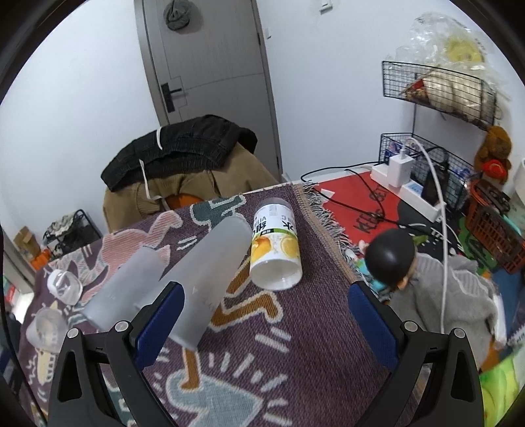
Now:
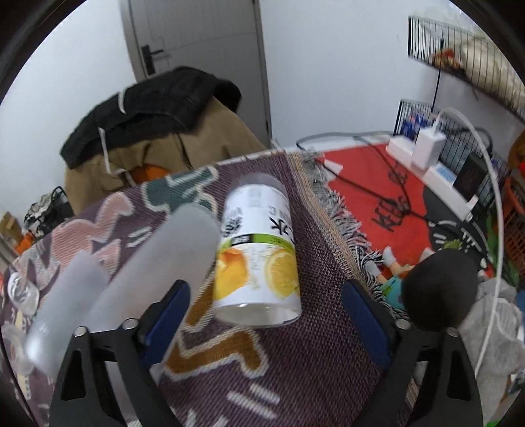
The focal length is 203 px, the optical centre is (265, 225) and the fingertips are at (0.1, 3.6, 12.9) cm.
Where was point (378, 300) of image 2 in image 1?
[354, 271]
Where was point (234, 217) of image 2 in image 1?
[261, 221]
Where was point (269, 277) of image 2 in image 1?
[282, 247]
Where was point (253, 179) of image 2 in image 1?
[270, 200]
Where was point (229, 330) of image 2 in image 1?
[257, 293]
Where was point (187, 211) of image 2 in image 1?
[231, 220]
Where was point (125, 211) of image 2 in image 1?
[175, 224]
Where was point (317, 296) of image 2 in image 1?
[314, 271]
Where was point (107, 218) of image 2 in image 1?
[159, 229]
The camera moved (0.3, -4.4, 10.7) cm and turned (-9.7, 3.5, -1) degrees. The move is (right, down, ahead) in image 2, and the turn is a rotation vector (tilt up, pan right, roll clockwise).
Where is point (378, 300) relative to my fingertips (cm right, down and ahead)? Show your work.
Match in image 1: (354, 271)
Lens distortion: too large to triangulate
Depth ≈ 14.4 cm
Right of the camera ≈ 9.6 cm
Down from the camera ≈ 6.3 cm
From the fingertips = (right, down, depth) − fingertips = (9.6, 6.3, 14.4) − (0.1, 3.6, 12.9) = (9.5, 2.7, 1.5) cm
Between the fingers? no
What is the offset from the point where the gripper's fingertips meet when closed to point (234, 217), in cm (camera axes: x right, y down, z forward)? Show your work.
Match in image 1: (261, 221)
Lens distortion: small
With the camera's turn undone = (261, 221) rotated by (9.7, -3.5, 1) degrees = (249, 186)
Shift in y = 186 − 217 = -31 px
Pixels from centre = 186 − 225 = -39 px
Depth = (focal length × move down − pixels from centre × move ahead) / shift = (203 × (-4.4) − (-39) × 10.7) / (-31) = (-893.2 − (-417.3)) / (-31) = -475.9 / (-31) = 15.4 cm
Right of the camera = (x − centre x) × depth / focal length = (234 − 265) × 15.4 / 203 = -2.4 cm
Down from the camera = (y − centre y) × depth / focal length = (217 − 225) × 15.4 / 203 = -0.6 cm
From the fingertips = (right, down, depth) − fingertips = (-2.4, -0.6, 15.4) − (0.1, 3.6, 12.9) = (-2.5, -4.2, 2.5) cm
Between the fingers? no
